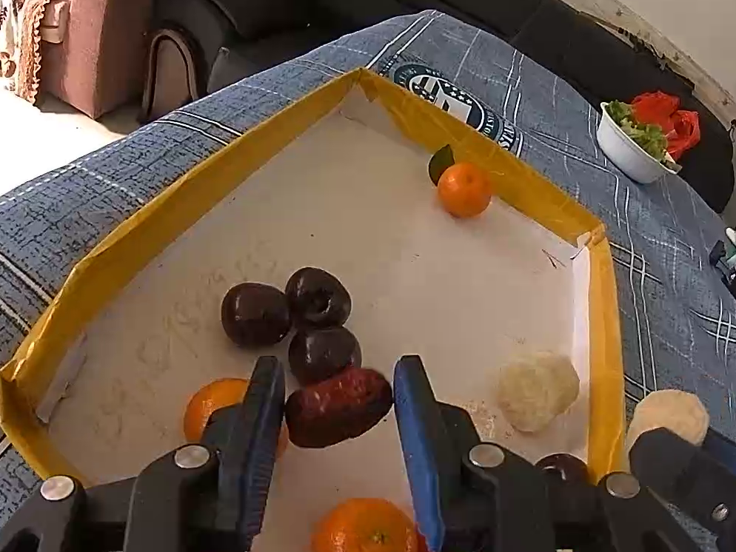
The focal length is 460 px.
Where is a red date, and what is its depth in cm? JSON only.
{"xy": [338, 406], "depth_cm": 10.6}
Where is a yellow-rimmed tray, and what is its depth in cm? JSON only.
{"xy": [165, 226], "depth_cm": 18.0}
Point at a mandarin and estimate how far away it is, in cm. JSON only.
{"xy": [364, 545], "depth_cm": 12.0}
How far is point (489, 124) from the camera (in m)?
0.434
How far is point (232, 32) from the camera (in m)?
1.143
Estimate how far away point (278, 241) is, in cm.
22.8
